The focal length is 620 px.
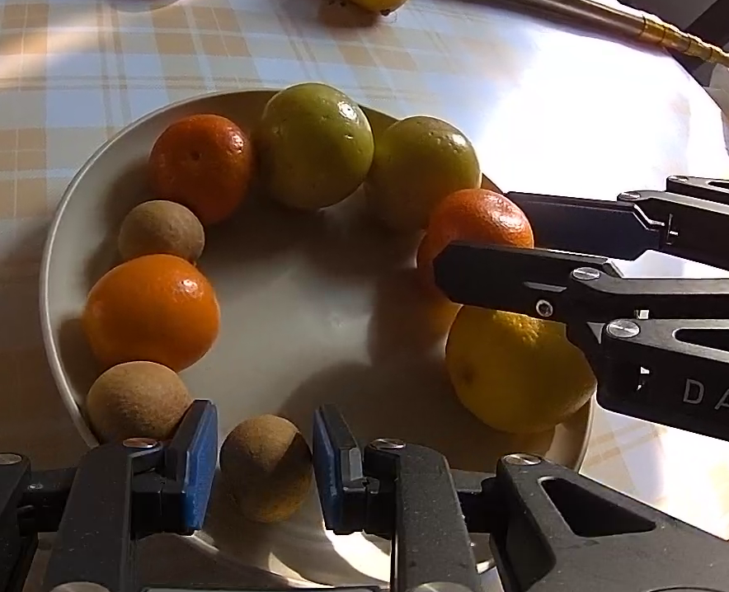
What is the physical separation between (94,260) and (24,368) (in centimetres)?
4.2

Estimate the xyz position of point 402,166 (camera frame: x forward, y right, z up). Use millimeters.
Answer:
(231, 15, 48)

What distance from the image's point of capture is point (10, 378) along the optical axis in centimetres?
16.5

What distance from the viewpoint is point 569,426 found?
19.7 centimetres

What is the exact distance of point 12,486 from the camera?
0.262 feet

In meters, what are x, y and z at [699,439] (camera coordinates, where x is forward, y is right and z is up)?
(0.264, 0.166, -0.069)

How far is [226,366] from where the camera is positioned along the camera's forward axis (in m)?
0.192

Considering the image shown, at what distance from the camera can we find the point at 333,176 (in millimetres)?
217

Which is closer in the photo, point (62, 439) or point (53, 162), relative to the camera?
point (62, 439)

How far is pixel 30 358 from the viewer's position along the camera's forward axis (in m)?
0.171

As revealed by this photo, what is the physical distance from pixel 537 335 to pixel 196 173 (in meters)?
0.122

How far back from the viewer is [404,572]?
2.74 inches

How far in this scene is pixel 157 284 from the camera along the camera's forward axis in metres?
0.163

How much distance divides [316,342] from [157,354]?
65 millimetres

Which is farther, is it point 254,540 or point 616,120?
point 616,120

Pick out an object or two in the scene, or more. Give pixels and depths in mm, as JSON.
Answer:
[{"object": "small brown fruit", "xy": [269, 467], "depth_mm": 135}, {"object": "white plate", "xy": [75, 241], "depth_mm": 177}]

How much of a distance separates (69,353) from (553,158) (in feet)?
0.954

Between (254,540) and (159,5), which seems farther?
(159,5)
